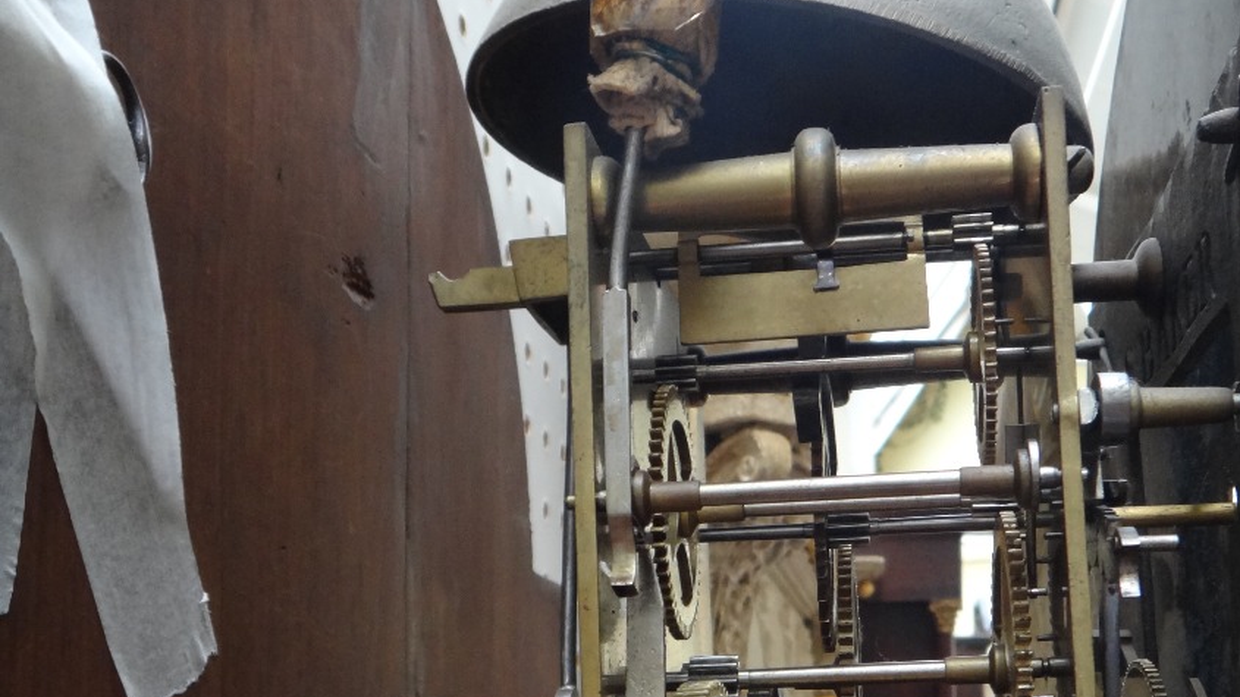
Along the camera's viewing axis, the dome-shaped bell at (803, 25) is 30.0 centimeters out.
